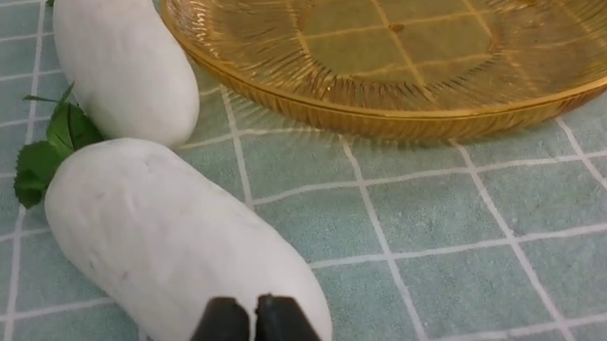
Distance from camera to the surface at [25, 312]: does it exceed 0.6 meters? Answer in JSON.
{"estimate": false}
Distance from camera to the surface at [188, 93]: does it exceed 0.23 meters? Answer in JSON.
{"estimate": true}
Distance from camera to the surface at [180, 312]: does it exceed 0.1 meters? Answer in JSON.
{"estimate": true}
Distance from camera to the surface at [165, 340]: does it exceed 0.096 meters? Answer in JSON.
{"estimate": true}
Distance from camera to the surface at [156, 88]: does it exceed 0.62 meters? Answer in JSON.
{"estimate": false}
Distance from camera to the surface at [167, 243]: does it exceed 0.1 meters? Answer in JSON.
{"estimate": true}
